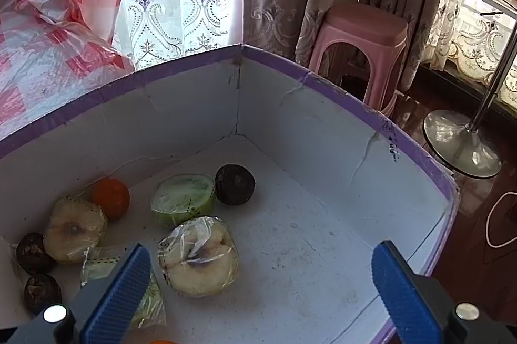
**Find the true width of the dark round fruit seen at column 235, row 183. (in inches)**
1.5 inches

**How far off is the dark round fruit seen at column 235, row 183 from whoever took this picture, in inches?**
11.7 inches

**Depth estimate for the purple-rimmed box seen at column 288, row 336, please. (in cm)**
22.5 centimeters

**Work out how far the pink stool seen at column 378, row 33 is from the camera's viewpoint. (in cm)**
92.7 centimeters

